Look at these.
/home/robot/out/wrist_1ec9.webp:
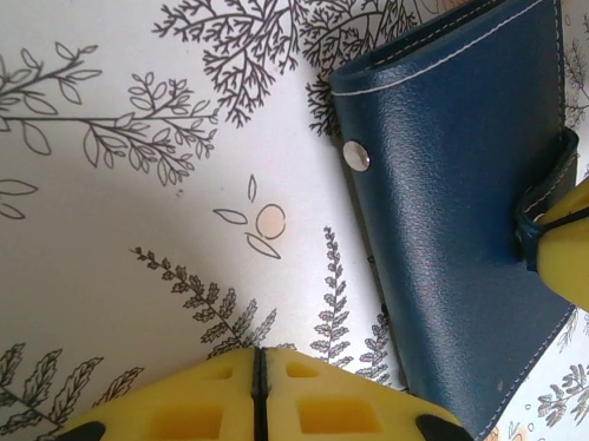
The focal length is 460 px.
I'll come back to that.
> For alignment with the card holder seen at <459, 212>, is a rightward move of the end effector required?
Yes
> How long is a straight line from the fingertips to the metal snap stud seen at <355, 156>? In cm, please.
4.7
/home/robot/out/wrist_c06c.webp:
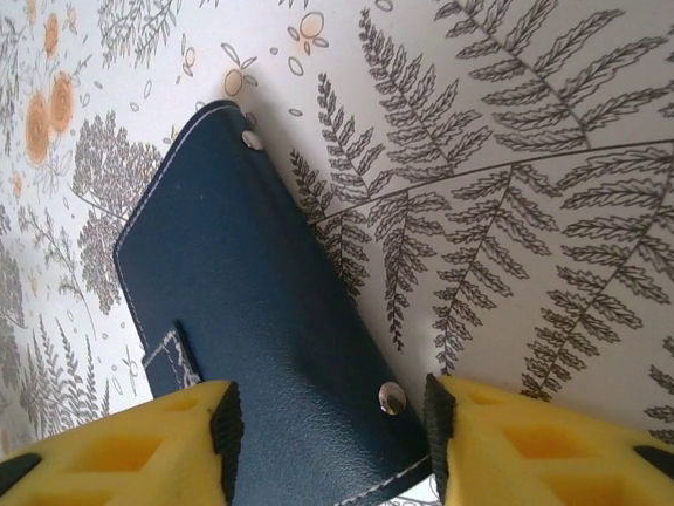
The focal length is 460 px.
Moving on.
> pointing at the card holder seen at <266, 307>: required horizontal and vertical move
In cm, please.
1.6 left, then 0.8 up
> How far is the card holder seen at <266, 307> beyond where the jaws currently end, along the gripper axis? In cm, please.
2.1
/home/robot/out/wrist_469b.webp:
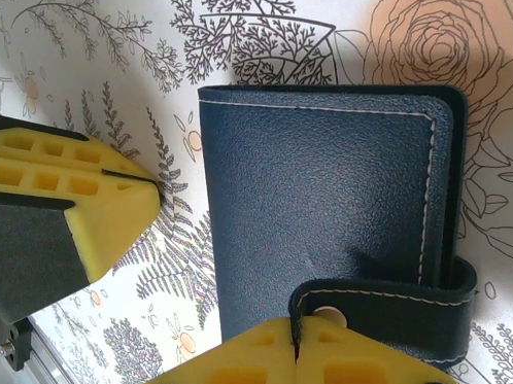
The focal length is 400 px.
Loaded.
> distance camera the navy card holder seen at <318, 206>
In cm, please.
10.1
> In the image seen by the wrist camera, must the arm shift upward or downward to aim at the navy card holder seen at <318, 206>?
up
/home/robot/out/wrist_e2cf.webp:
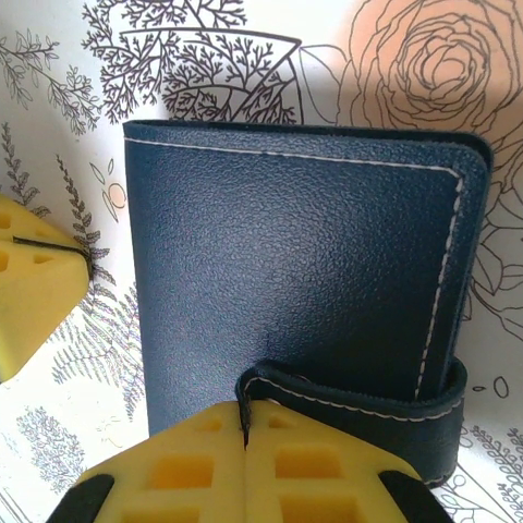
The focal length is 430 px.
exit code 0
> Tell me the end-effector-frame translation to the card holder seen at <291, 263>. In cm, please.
0.9 right, then 3.7 up, then 0.4 forward
